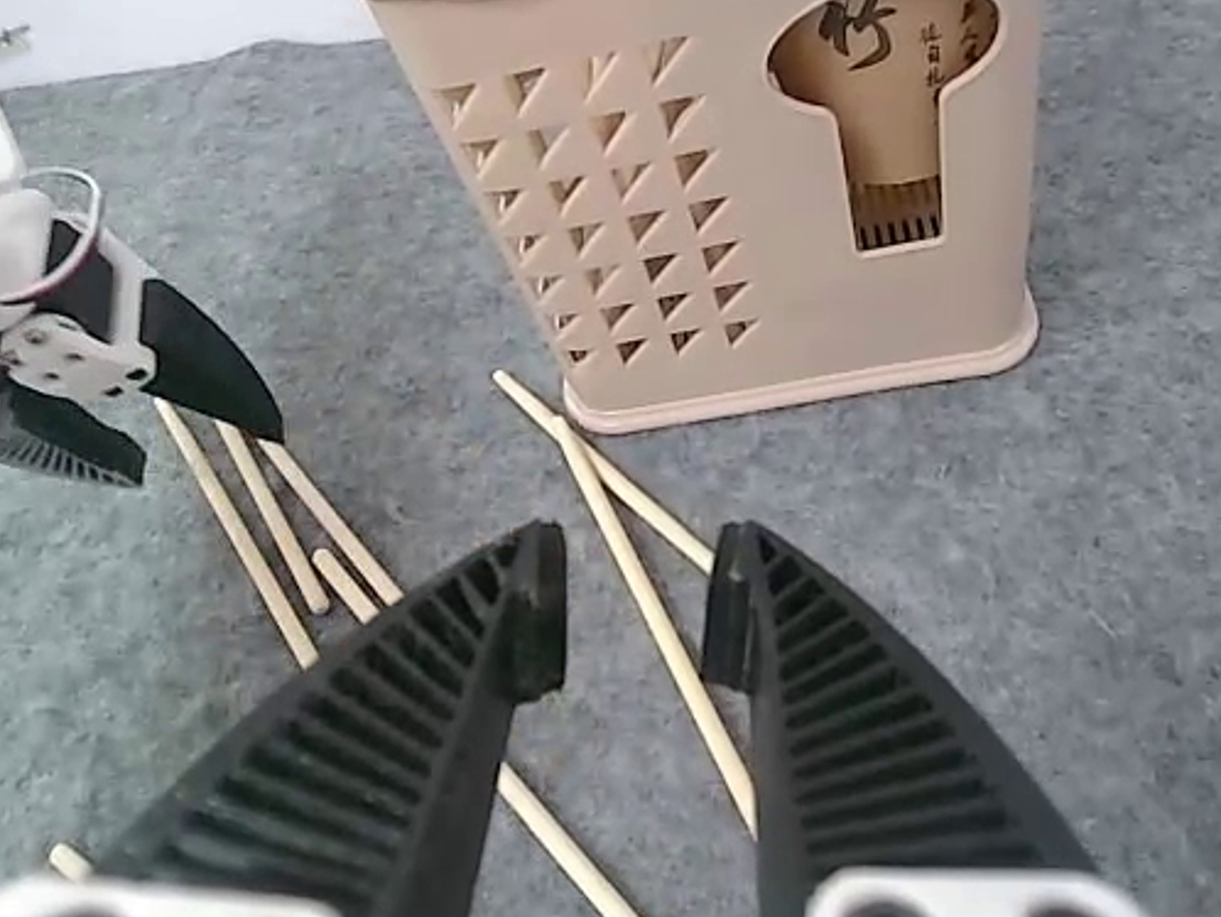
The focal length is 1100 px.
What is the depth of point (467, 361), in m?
0.37
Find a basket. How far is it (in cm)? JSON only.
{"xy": [653, 199], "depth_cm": 26.5}
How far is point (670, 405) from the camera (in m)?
0.33
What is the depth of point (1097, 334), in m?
0.32
